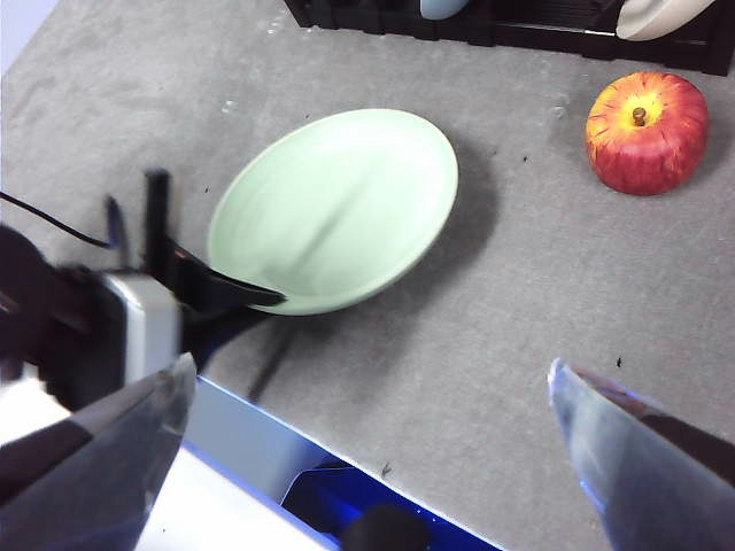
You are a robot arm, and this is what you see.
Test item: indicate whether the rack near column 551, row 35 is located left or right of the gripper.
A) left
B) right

B

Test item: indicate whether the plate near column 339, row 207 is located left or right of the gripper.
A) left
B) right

A

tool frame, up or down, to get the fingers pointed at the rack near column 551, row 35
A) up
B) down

A

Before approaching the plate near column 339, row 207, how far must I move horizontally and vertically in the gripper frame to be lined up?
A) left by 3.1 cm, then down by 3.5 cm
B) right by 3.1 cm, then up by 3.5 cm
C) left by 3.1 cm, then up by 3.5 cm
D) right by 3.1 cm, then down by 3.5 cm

A

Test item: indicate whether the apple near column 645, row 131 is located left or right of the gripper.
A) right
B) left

A

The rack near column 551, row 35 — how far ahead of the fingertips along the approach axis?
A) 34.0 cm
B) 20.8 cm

A

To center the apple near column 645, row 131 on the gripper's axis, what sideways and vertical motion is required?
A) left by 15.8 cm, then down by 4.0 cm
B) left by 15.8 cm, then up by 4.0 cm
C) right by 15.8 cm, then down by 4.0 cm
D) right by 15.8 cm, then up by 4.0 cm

D

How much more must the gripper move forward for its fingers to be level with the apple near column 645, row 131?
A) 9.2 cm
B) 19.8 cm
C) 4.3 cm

B

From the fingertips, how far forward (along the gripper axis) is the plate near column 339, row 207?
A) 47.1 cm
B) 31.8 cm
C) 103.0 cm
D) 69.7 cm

B

